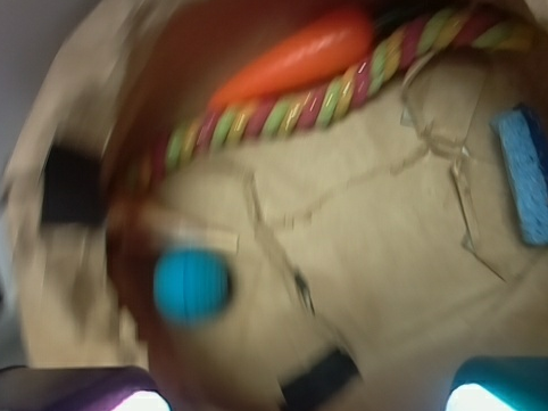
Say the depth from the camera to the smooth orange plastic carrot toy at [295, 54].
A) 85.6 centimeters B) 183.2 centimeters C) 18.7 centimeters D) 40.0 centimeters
C)

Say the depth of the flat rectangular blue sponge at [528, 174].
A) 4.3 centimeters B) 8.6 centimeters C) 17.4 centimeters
C)

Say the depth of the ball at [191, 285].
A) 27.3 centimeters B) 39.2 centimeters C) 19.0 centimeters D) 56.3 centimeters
C)

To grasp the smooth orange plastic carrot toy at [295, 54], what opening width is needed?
2.5 centimeters

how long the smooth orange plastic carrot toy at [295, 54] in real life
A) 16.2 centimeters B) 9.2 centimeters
B)

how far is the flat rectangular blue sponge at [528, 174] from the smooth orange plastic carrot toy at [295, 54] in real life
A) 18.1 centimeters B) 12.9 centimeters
B)

